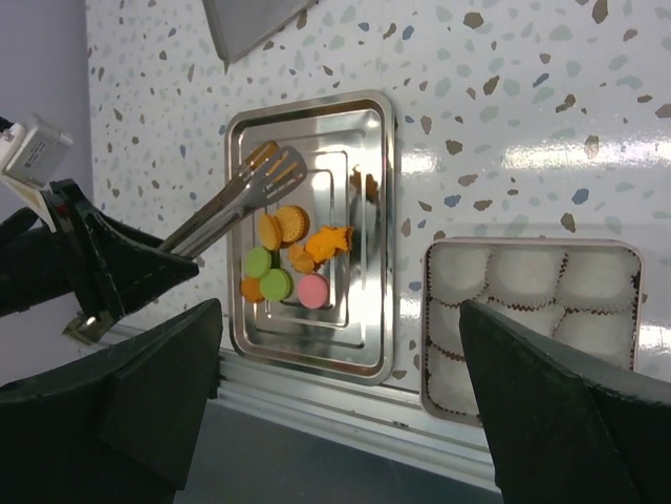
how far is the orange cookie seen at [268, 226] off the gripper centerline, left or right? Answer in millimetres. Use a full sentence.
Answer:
For the fingers to line up with the orange cookie seen at [268, 226], the hand should shift 97 mm to the left.
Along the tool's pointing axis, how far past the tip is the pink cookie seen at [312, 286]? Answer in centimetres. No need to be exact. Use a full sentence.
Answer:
Along the tool axis, the pink cookie seen at [312, 286] sits beyond the tool tip by 23 cm.
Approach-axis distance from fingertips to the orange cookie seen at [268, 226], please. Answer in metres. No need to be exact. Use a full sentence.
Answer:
The forward offset of the orange cookie seen at [268, 226] from the gripper's fingertips along the approach axis is 0.29 m.
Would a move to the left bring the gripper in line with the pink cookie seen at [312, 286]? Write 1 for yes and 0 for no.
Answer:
1
